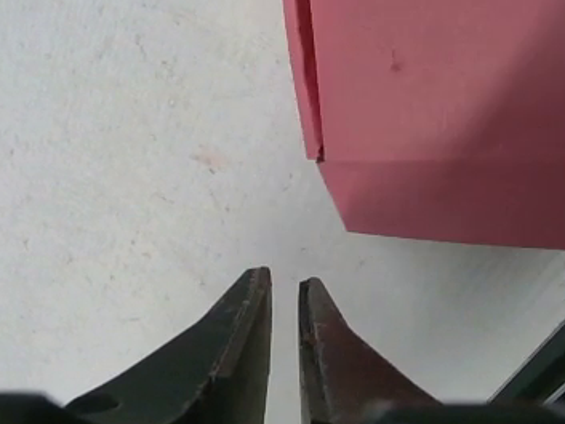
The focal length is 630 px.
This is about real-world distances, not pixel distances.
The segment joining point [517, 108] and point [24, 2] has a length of 18 cm.
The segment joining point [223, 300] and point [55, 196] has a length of 16 cm.
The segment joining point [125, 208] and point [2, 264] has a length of 9 cm.
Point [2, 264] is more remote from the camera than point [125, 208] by 5 cm.
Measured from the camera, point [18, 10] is 23 cm away.
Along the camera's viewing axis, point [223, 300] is 12 cm out.
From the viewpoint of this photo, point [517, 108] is 13 cm away.
